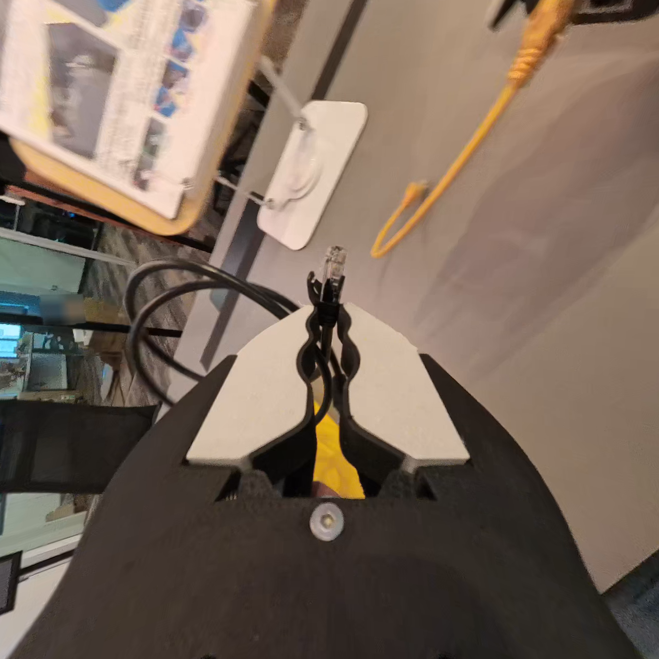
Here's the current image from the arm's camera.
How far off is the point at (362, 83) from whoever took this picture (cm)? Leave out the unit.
40.3
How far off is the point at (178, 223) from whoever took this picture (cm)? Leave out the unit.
35.6
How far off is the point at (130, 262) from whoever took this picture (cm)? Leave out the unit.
359.3
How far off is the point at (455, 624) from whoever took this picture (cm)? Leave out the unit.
3.8
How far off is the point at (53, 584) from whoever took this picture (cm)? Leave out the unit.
343.8
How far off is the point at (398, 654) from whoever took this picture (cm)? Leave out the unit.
3.6
